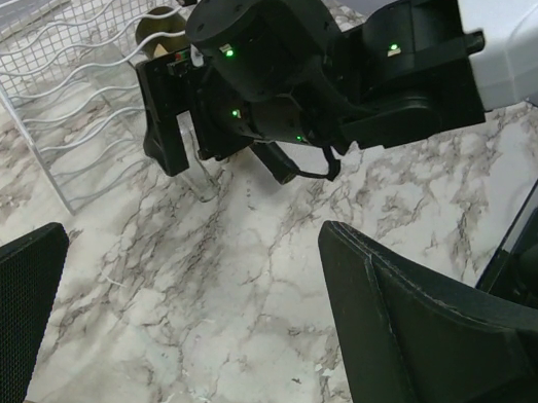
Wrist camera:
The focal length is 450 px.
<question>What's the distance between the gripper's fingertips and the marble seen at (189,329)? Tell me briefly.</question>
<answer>Roughly 13.5 in.</answer>
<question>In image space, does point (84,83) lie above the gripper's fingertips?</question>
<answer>Yes.</answer>
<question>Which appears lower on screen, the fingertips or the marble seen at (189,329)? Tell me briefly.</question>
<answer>In the frame, the marble seen at (189,329) appears lower than the fingertips.</answer>
